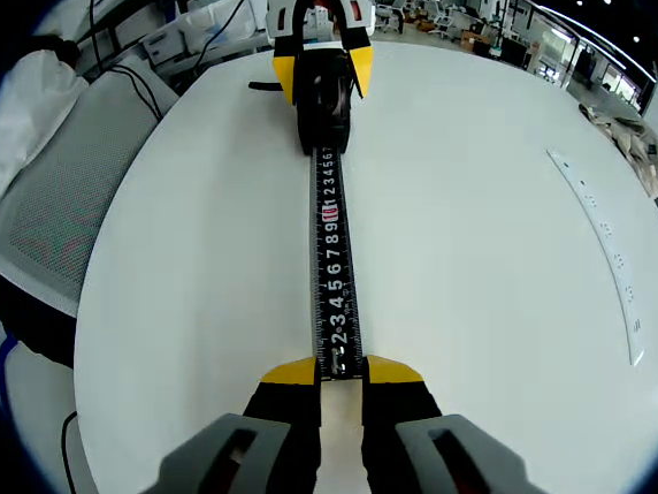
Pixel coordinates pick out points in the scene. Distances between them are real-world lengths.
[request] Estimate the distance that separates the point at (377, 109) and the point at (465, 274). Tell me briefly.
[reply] I'd say 20.3cm.
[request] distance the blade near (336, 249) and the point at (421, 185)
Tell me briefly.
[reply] Roughly 9.3cm in a straight line.
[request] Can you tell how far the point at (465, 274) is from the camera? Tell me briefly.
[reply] 14.3cm, roughly.
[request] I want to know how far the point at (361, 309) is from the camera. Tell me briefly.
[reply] Depth: 13.9cm.
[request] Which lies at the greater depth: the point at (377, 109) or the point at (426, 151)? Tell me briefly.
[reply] The point at (377, 109) lies farther out.
